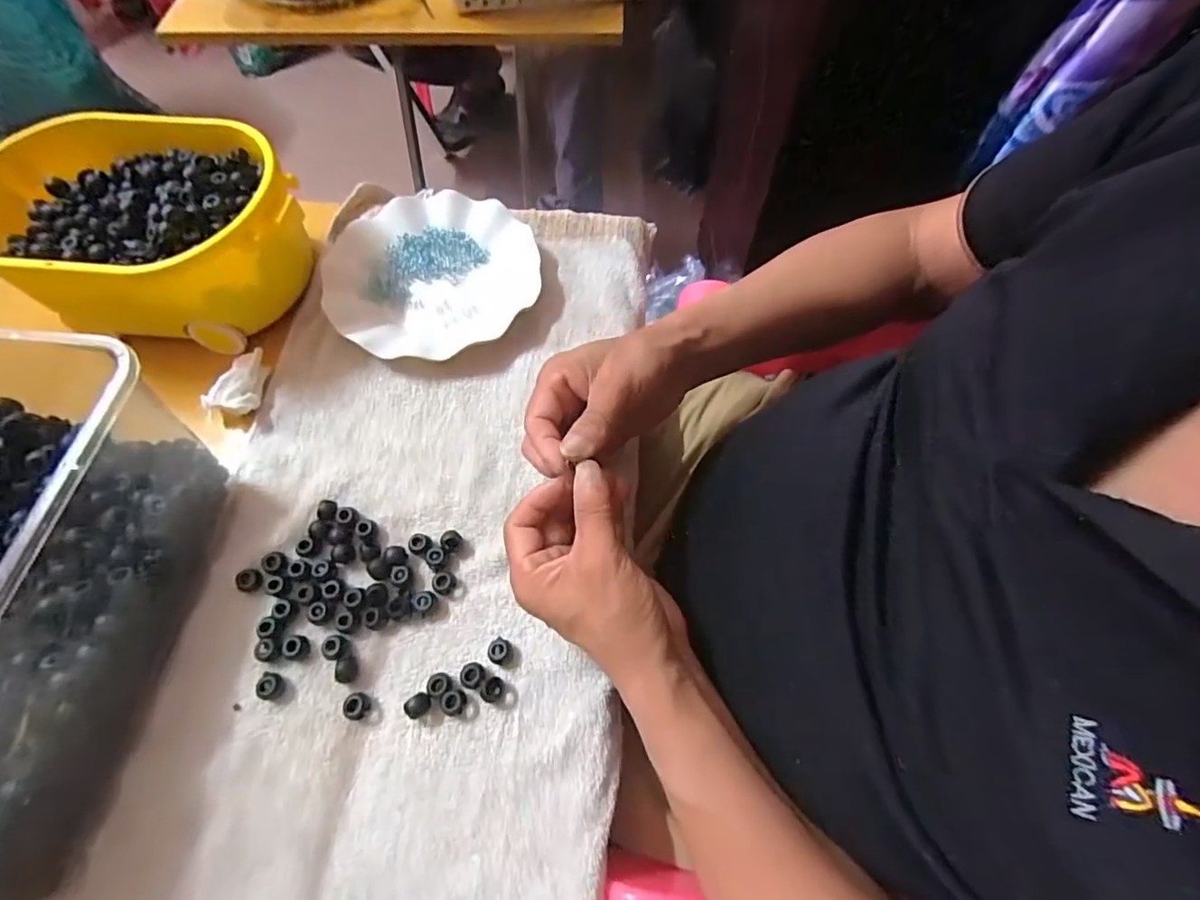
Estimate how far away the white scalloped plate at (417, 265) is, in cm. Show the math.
Edge pixels: (319, 272), (541, 272)
True size: about 19.9 cm
Apparent size = 541 - 319 = 222 px
Focal length: about 540 px
Distance from the camera = focal length * true size / apparent size = 540 * 19.9 / 222 = 48.4 cm
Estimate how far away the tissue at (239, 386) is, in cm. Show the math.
Edge pixels: (262, 349), (207, 410)
True size: about 6.6 cm
Apparent size = sqrt((262 - 207)^2 + (410 - 349)^2) = 82 px
Distance from the camera = focal length * true size / apparent size = 540 * 6.6 / 82 = 43.5 cm
